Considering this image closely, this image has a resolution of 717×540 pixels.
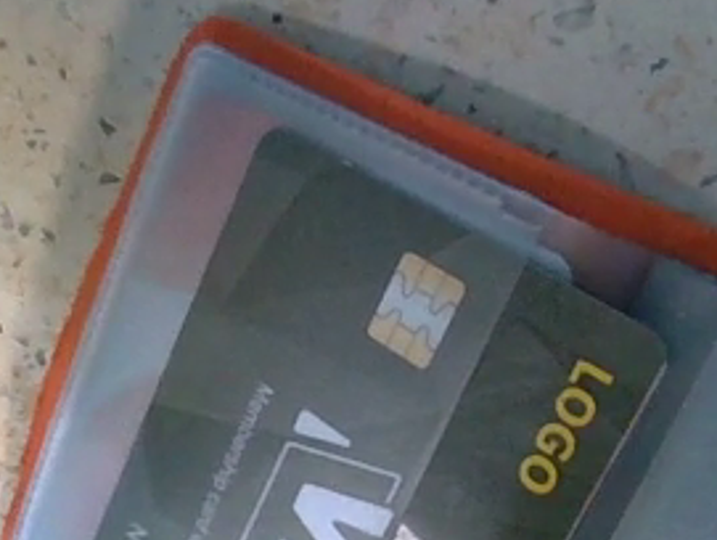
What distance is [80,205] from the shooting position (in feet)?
0.506

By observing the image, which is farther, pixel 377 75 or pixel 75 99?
pixel 75 99

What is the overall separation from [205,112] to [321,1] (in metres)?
0.021

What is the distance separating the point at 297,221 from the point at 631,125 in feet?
0.131

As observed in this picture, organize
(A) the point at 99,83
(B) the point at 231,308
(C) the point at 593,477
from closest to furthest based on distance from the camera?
(C) the point at 593,477 → (B) the point at 231,308 → (A) the point at 99,83

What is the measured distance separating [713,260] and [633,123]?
18 mm

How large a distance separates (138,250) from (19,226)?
0.108ft

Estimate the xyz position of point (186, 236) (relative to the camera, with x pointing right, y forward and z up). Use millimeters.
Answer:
(-22, 133, 4)

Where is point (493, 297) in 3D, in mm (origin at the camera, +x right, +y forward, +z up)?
(14, 114, -3)

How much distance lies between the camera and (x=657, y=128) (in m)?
0.116

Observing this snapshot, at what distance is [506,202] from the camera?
11.7 centimetres

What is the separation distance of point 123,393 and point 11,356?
3.3 centimetres

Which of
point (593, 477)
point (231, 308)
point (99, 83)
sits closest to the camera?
point (593, 477)

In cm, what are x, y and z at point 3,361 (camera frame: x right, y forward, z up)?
(-5.6, 16.2, -1.4)

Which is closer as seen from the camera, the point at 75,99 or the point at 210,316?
the point at 210,316

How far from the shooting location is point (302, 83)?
132mm

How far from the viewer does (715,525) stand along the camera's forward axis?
0.341 feet

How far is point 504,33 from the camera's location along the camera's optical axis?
0.124 metres

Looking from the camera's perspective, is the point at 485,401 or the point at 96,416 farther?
the point at 96,416

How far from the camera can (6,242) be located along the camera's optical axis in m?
0.161

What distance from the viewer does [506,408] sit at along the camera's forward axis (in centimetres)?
11.3

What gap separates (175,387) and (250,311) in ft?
0.050

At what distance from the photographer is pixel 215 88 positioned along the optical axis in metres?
0.132
